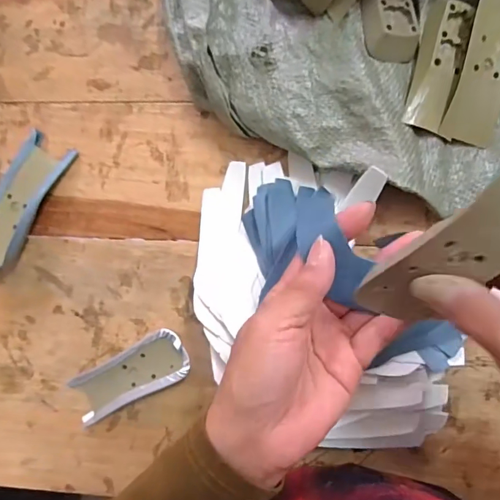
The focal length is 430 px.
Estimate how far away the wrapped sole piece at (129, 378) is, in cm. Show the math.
Edges: (82, 417), (190, 363)
True size ≈ 10.7 cm
Apparent size = √((190 − 82)² + (417 − 363)²) = 121 px
Depth = focal length × true size ÷ apparent size = 430 × 10.7 ÷ 121 = 38.0 cm
